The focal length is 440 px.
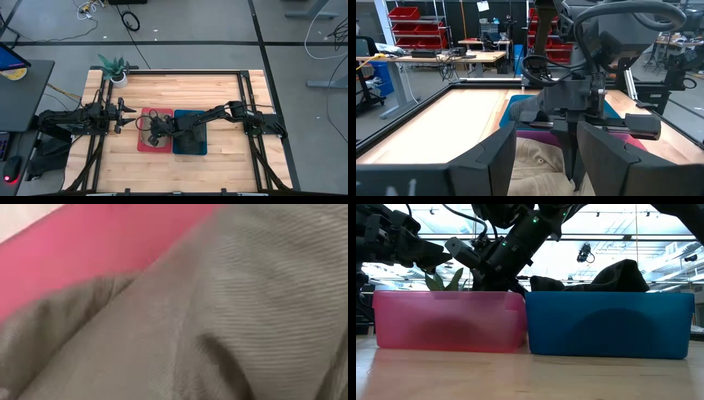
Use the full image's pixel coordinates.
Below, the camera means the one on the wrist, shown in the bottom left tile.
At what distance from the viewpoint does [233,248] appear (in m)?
0.102

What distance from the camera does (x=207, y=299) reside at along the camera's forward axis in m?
0.100

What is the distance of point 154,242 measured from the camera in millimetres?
178

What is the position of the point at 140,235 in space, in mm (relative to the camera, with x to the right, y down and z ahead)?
(-13, -26, 180)

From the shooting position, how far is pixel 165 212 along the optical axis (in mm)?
181

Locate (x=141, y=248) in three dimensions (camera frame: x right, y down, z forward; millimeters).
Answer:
(-13, -21, 178)

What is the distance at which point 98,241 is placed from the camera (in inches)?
7.23

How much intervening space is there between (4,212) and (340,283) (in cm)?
15.9

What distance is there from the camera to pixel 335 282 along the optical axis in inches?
3.57

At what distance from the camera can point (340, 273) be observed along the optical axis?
0.091 meters

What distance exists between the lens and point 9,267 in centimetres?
18.8

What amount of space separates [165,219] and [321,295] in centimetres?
10.1

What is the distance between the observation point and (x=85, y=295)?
0.534 feet

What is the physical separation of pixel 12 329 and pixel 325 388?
0.354ft

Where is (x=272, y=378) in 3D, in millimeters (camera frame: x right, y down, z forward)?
(21, 16, 90)
